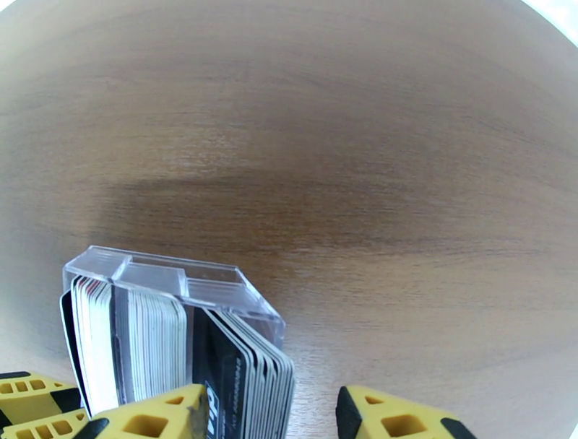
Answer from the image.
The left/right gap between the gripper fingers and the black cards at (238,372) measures 1.5 centimeters to the left.
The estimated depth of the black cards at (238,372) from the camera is 8.0 centimeters.
